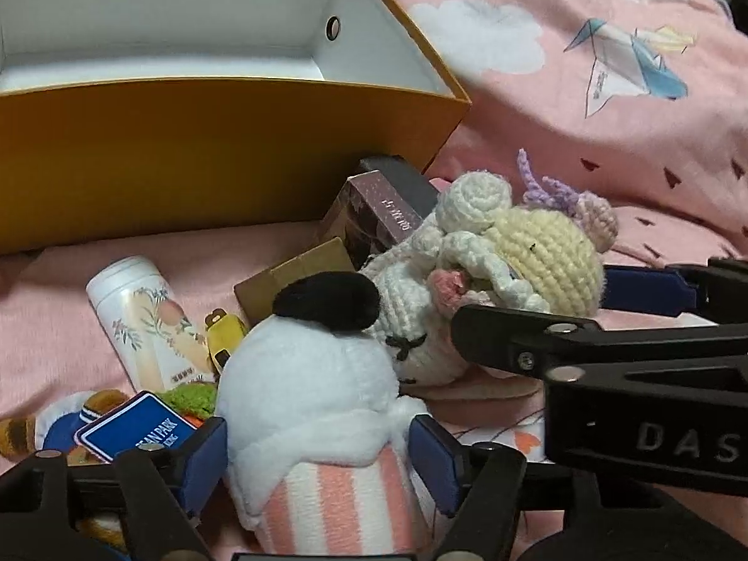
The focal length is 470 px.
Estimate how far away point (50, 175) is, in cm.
19.5
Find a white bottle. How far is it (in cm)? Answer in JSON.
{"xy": [162, 352], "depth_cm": 22.7}
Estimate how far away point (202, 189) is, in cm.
24.9
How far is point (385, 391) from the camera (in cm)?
14.3
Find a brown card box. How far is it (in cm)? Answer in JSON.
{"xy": [256, 295], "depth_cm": 24.2}
